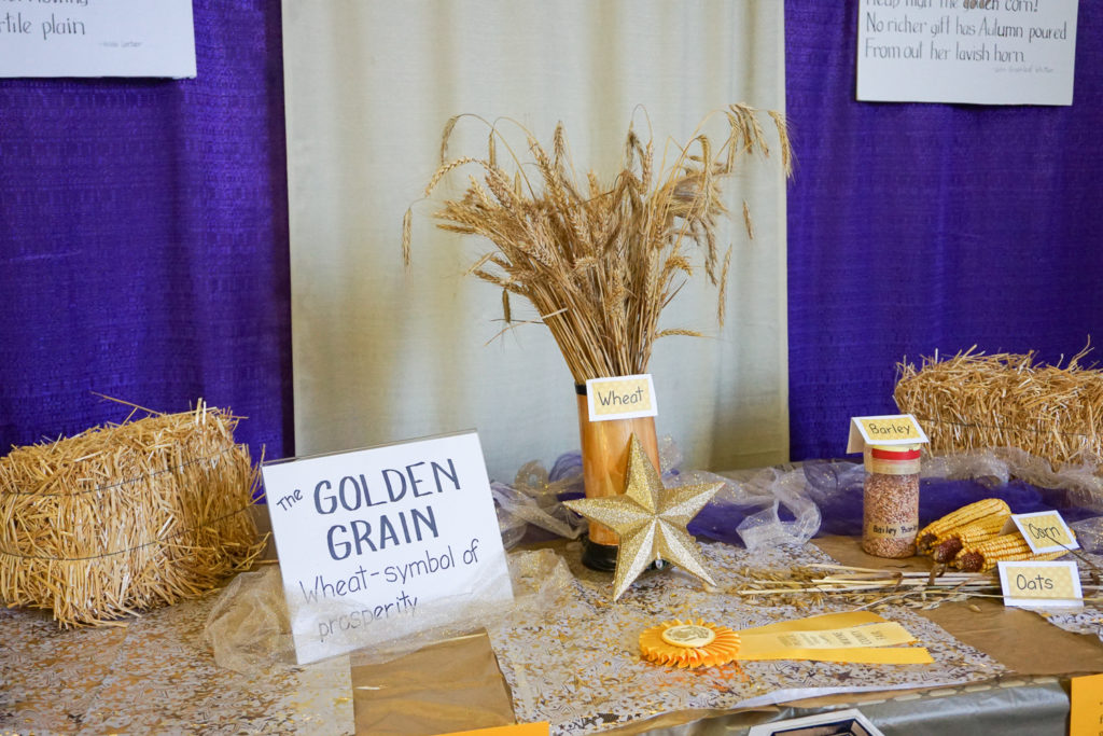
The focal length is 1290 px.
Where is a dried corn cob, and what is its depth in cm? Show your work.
Position in the image: (999, 553)
Opposite edges: (954, 559), (1063, 550)
Size in pixels = √((1063 - 954)² + (559 - 550)²) = 109 px
Physical size ≈ 12.0 cm
Depth = focal length × physical size / size in pixels = 1290 × 12.0 / 109 = 142.0 cm
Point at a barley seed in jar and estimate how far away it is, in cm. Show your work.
Position in the image: (890, 500)
Opposite edges: (888, 556), (892, 446)
Size in pixels = √((892 - 888)² + (556 - 446)²) = 110 px
Physical size ≈ 12.5 cm
Depth = focal length × physical size / size in pixels = 1290 × 12.5 / 110 = 146.6 cm
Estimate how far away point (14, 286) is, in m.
1.718
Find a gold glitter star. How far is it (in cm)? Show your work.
Position in the image: (650, 521)
Opposite edges: (632, 434), (709, 583)
Size in pixels = √((709 - 632)² + (583 - 434)²) = 168 px
Physical size ≈ 17.9 cm
Depth = focal length × physical size / size in pixels = 1290 × 17.9 / 168 = 137.4 cm
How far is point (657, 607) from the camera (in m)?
1.360
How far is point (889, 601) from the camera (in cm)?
135.5
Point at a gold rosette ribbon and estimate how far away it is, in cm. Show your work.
Position in the image: (783, 642)
Opposite edges: (640, 644), (924, 649)
Size in pixels = √((924 - 640)² + (649 - 644)²) = 284 px
Physical size ≈ 27.9 cm
Depth = focal length × physical size / size in pixels = 1290 × 27.9 / 284 = 126.7 cm
